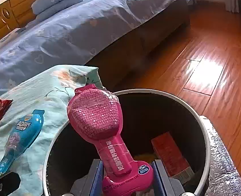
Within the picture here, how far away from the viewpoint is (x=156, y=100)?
24.7 centimetres

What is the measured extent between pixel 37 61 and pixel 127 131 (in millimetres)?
519

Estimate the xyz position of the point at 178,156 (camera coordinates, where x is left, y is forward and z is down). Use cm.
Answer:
(-8.4, 23.4, 8.3)

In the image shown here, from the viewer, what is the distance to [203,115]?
737 millimetres

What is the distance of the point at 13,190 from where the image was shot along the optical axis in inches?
4.72

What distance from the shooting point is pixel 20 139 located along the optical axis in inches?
5.78

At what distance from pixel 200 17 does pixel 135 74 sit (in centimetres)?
117.8

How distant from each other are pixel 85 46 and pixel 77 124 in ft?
2.284

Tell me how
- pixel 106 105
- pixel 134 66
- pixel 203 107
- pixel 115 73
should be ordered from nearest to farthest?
pixel 106 105
pixel 203 107
pixel 115 73
pixel 134 66

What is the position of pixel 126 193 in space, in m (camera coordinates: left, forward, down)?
(-0.004, 0.101, 0.061)

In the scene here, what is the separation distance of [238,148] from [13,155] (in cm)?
71.2

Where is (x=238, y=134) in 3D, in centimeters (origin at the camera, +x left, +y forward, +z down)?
(-48.6, 60.1, 13.6)

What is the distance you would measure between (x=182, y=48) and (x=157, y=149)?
115.8cm

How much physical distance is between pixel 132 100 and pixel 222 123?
597 mm

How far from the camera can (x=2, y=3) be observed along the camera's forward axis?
6.208 feet

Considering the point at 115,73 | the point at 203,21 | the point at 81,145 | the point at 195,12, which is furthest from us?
the point at 195,12

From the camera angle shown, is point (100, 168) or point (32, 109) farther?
point (32, 109)

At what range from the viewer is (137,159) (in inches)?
11.74

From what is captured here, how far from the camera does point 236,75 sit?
856mm

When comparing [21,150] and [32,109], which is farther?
[32,109]

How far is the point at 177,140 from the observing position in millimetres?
251

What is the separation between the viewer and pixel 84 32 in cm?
74.8

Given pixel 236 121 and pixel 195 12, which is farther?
pixel 195 12
